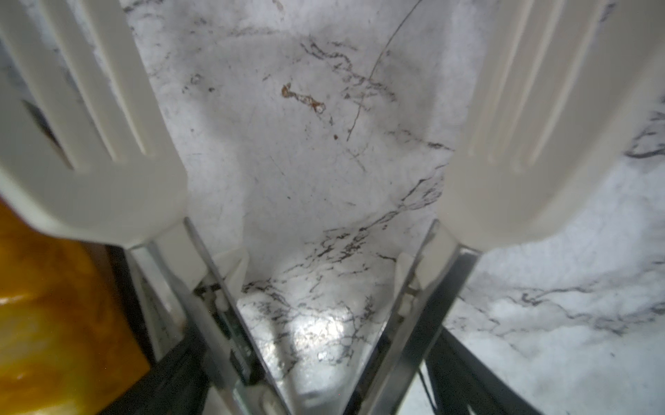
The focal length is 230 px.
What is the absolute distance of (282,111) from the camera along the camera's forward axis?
97 millimetres

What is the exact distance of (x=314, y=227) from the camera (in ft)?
0.340

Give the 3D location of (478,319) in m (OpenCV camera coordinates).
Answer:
(0.073, 0.053, 0.108)

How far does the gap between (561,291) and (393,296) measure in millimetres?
76

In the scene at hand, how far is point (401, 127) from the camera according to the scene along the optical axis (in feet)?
0.318

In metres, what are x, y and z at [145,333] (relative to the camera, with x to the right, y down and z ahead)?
(-0.072, 0.052, 0.095)

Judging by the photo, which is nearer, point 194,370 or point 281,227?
point 194,370

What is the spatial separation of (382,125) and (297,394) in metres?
0.127

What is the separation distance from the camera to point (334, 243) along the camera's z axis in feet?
0.343

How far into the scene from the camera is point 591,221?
10.1cm

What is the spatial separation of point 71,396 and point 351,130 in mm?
120

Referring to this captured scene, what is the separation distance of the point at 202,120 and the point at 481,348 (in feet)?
0.525

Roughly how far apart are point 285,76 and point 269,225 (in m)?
0.059

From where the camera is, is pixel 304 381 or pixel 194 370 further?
pixel 304 381

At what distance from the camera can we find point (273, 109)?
9.7cm

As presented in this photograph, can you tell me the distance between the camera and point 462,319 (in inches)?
4.26

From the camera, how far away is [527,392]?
113 millimetres

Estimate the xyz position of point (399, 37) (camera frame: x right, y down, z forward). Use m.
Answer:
(0.031, -0.060, 0.092)

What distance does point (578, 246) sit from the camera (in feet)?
0.336

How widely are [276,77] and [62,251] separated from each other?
98mm
